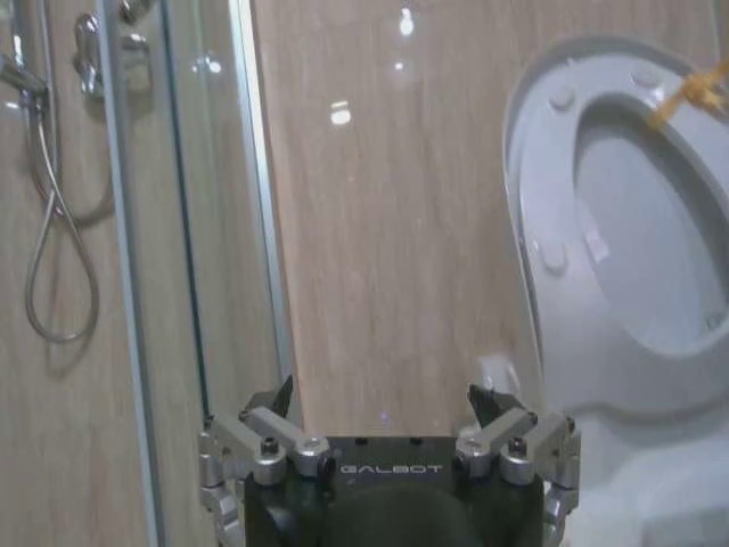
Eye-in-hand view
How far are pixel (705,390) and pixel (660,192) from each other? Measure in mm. Around 224 mm
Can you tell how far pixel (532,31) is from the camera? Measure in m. Around 0.814 m
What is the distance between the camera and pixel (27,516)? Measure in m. Around 0.723 m
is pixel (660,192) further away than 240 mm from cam Yes
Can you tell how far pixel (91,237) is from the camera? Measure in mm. Around 766 mm
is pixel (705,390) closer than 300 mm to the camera No
